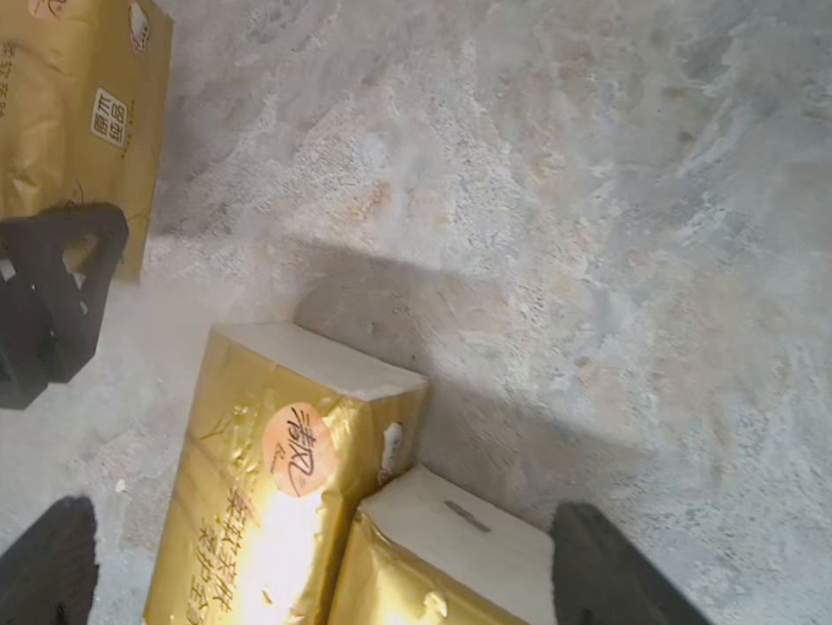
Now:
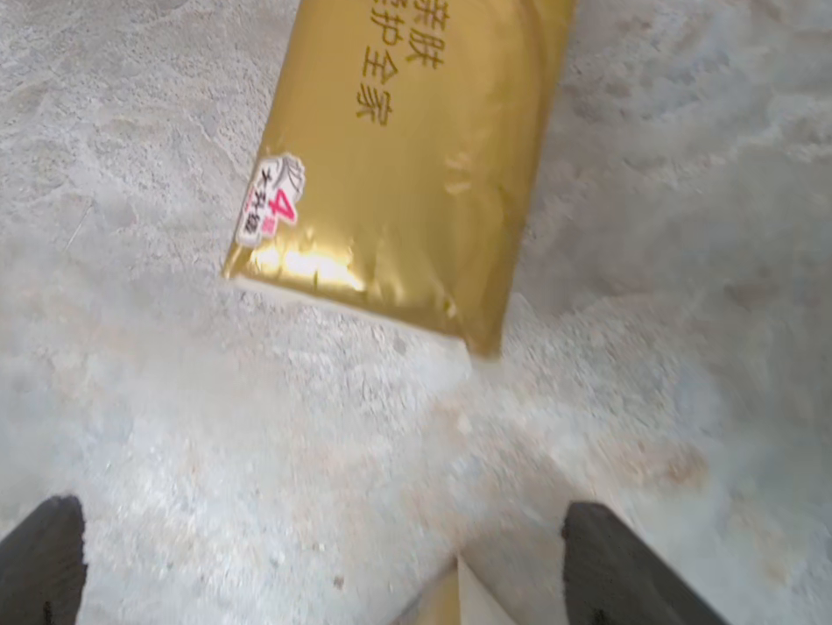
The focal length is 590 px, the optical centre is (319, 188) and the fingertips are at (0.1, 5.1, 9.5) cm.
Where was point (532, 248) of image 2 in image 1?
[268, 131]
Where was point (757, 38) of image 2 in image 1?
out of view
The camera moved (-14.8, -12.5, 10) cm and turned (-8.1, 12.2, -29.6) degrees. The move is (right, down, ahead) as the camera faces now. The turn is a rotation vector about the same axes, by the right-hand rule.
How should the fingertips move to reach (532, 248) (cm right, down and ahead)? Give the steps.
In image 1: (268, 131)
Lens distortion: small
Corrected for the turn = (268, 131) rotated by (8.1, -12.2, 29.6) degrees = (199, -7)
Parallax in x = 199 - 532 = -333 px
Pixels from centre = 199 - 319 = -120 px
Depth = (focal length * move right - pixels from centre * move ahead) / parallax = (590 * (-14.8) - (-120) * 10) / (-333) = (-8732 - (-1200)) / (-333) = -7532 / (-333) = 22.6 cm
Right of the camera = (x - centre x) * depth / focal length = (532 - 319) * 22.6 / 590 = 8.2 cm
Down from the camera = (y - centre y) * depth / focal length = (248 - 188) * 22.6 / 590 = 2.3 cm
From the fingertips = (right, down, depth) - fingertips = (8.2, 2.3, 22.6) - (0.1, 5.1, 9.5) = (8.1, -2.8, 13.1) cm
Between the fingers? no
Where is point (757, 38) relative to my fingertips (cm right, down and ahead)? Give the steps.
In image 1: out of view, so can't triangulate
Depth by eye ~ 22.0 cm
Right of the camera ~ 16.4 cm
Down from the camera ~ -5.3 cm
From the fingertips = (right, down, depth) - fingertips = (16.4, -5.3, 22.0) - (0.1, 5.1, 9.5) = (16.3, -10.4, 12.5) cm
Between the fingers? no
